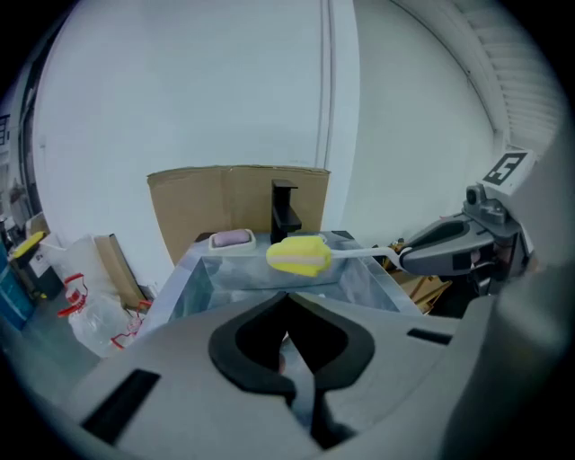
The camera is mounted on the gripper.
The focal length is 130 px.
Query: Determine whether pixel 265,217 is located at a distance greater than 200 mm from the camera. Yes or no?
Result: Yes.
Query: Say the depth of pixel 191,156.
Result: That's 346 mm.
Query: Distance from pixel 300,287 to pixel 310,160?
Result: Straight line: 409 mm.
